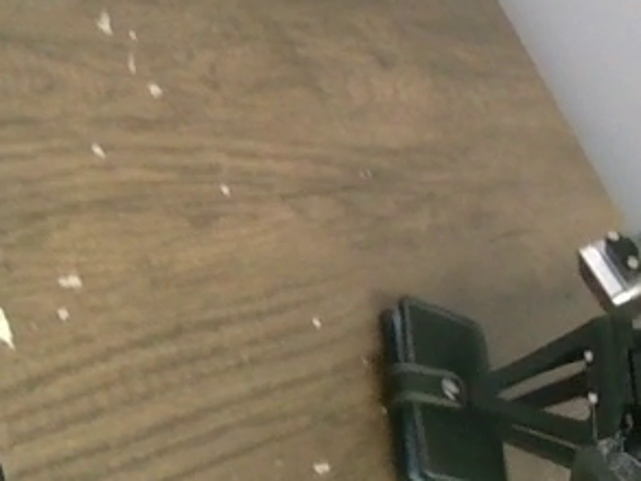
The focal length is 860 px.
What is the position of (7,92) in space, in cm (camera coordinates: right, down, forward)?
(-14.5, -6.9, 38.9)

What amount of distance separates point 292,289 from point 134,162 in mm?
106

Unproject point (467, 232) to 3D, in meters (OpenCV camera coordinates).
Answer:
(0.101, -0.006, 0.600)

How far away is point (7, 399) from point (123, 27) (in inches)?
8.90

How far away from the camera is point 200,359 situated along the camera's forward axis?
1.294ft

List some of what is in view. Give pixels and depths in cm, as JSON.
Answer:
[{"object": "card holder", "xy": [449, 407], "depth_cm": 46.3}]

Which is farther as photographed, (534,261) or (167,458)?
(534,261)

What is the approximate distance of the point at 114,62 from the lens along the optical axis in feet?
1.46

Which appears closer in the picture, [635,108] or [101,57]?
[101,57]

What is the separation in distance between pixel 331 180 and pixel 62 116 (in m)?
0.18

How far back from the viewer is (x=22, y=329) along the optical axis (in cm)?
34.0

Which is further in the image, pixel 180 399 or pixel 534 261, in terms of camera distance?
pixel 534 261

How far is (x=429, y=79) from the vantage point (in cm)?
66.9

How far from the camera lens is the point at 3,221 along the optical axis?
0.36 m

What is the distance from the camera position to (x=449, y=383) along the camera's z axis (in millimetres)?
469

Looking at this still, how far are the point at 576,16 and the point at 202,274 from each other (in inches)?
22.79

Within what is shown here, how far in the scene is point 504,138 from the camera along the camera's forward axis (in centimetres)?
70.6

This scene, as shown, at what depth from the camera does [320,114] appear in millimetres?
548
